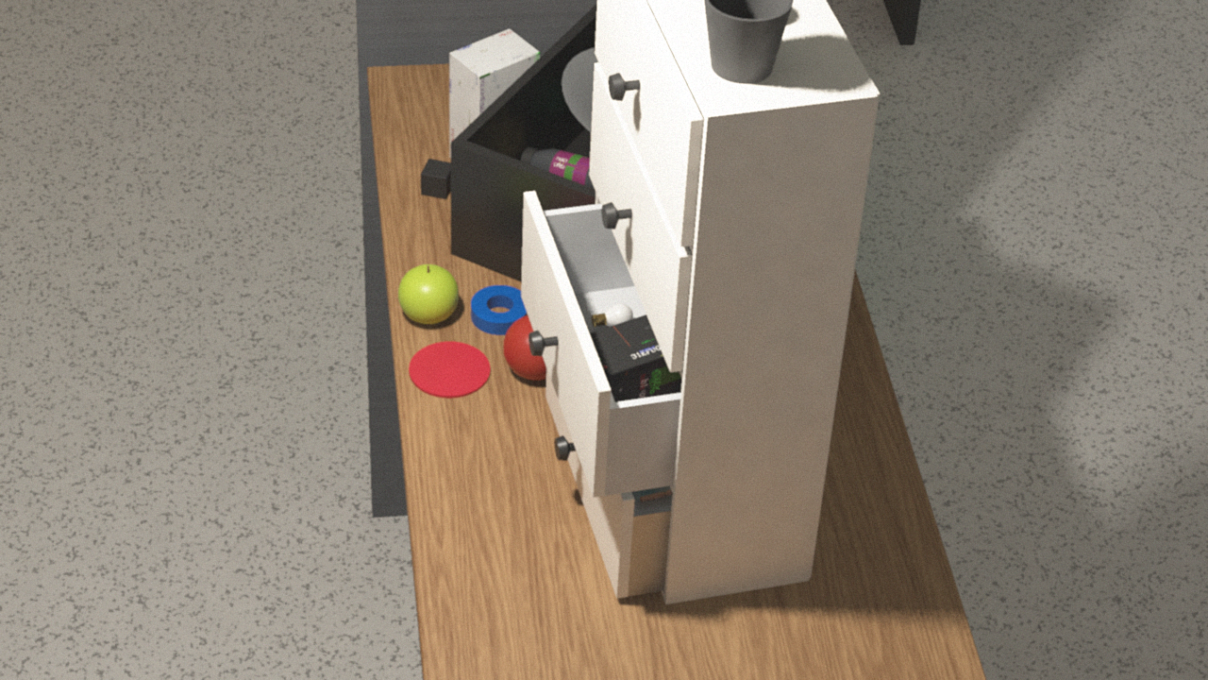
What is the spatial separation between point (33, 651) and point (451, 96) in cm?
119.3

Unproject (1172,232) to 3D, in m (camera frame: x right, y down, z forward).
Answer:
(1.068, -0.201, 4.541)

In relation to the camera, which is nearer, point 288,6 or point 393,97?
point 393,97

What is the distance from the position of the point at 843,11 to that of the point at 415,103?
203.8cm

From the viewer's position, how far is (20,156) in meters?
4.57

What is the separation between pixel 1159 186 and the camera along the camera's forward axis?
4647 mm

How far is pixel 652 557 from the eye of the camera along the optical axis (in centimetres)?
251.1

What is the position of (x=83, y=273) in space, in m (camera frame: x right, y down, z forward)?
(-0.930, -0.119, 4.321)

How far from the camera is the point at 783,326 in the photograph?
91.39 inches

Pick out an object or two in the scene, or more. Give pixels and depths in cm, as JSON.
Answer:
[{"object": "bulb", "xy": [612, 315], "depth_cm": 260.2}, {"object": "cup", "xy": [745, 37], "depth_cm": 212.5}]

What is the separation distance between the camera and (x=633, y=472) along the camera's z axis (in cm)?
242.1

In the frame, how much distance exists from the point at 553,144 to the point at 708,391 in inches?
32.08

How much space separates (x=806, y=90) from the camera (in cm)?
216.6

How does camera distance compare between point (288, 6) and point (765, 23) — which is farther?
point (288, 6)

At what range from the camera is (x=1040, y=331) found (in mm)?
4309

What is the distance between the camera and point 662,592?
255.2 centimetres

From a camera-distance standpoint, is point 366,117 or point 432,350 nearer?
point 432,350

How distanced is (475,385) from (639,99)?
578 mm
